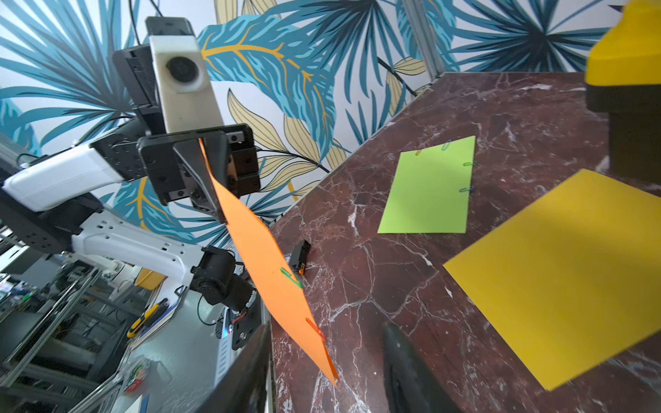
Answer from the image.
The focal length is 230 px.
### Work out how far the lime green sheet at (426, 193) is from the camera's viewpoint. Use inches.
Close to 17 inches.

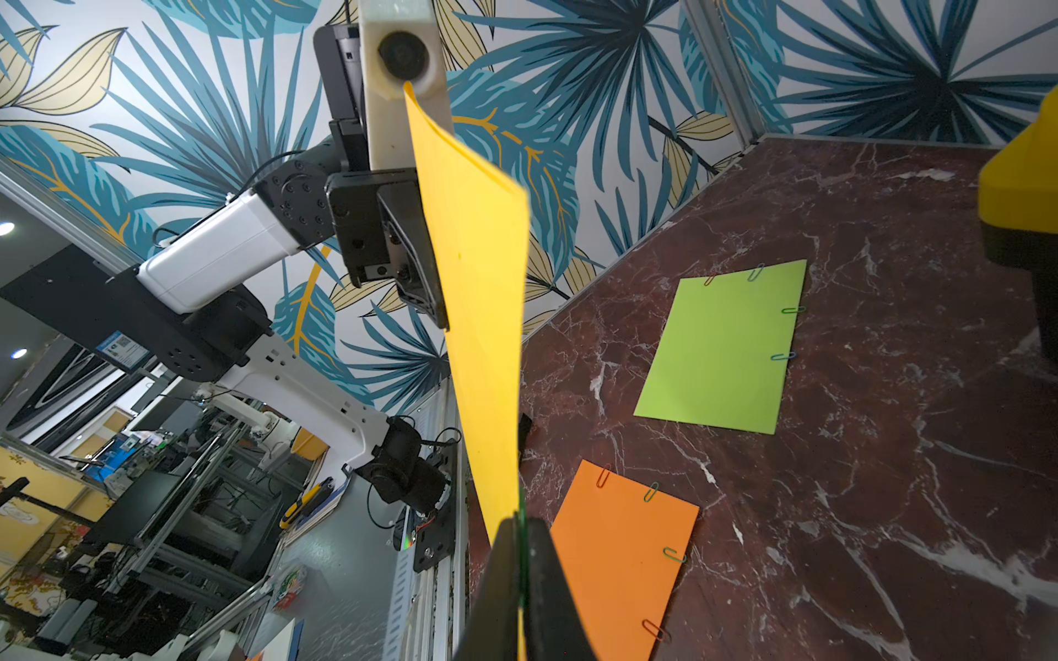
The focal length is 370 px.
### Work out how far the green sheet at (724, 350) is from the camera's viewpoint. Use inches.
Close to 17 inches.

